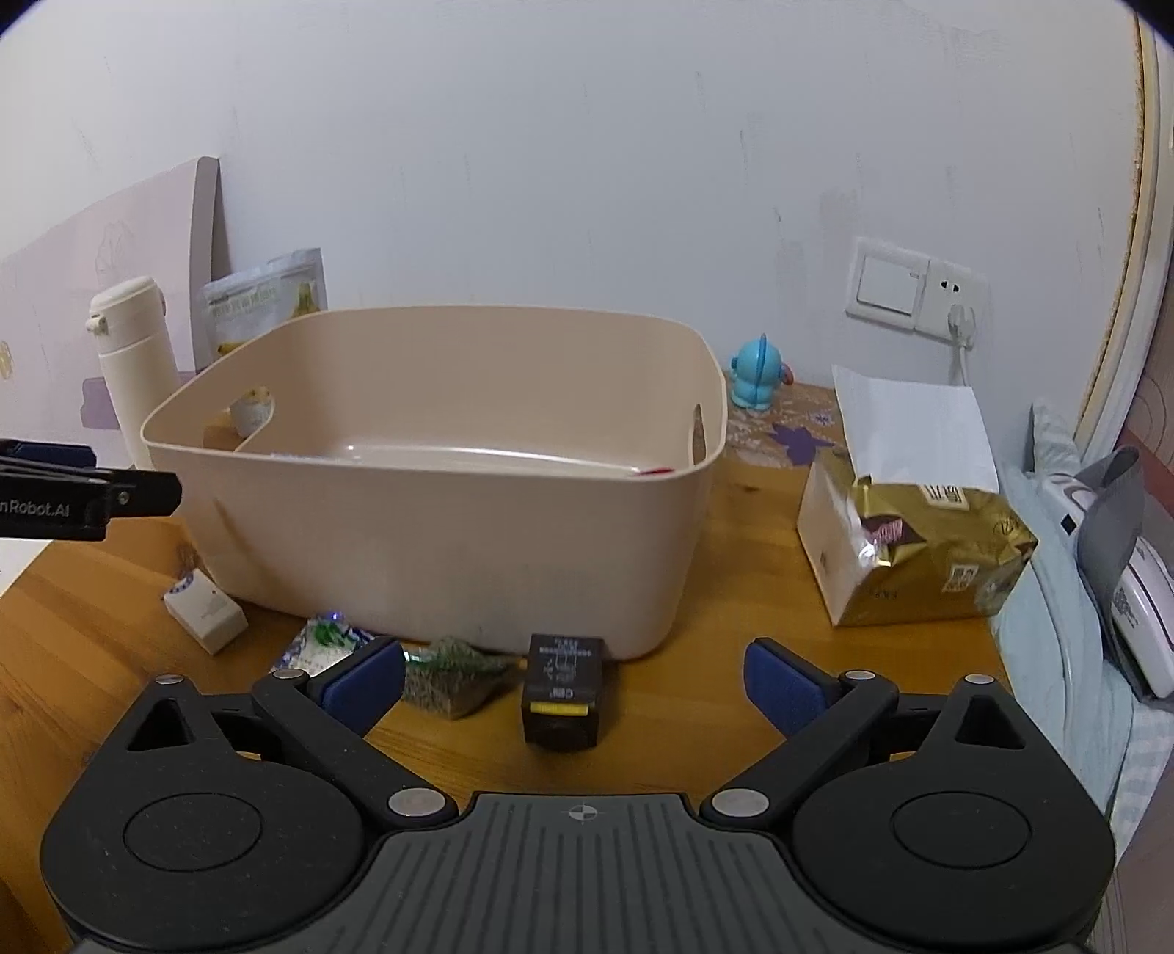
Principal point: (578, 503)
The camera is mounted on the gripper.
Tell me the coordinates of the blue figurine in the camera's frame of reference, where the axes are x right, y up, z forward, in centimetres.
16.5, 13.7, 47.4
